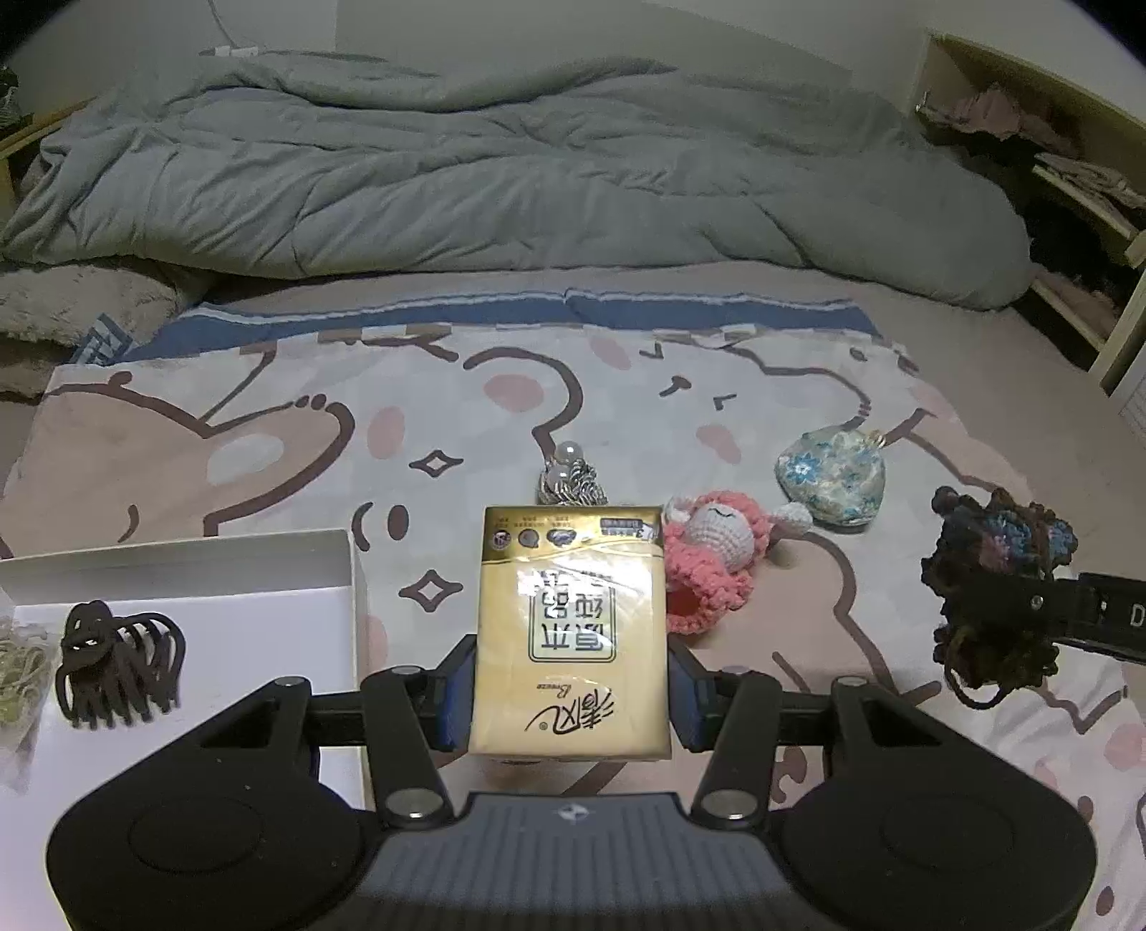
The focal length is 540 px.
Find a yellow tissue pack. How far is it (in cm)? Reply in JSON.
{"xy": [571, 674], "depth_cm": 13.4}
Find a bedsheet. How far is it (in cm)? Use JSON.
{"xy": [392, 435], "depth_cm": 37.2}
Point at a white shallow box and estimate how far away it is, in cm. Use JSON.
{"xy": [260, 609], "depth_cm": 27.8}
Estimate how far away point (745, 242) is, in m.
0.65
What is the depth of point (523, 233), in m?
0.57
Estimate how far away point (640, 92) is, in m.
0.71
